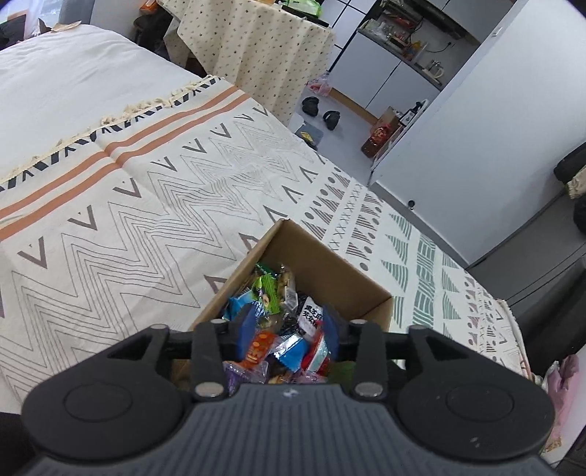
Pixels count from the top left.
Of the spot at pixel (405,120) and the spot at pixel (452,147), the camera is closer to the spot at pixel (452,147).
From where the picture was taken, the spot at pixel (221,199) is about 39cm away.
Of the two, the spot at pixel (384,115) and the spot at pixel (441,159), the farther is the spot at pixel (384,115).
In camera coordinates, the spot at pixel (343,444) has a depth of 4cm.
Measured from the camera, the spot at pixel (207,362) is 7cm away.
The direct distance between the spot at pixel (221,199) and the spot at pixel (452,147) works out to 141cm.
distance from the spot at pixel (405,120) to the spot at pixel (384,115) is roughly 58cm
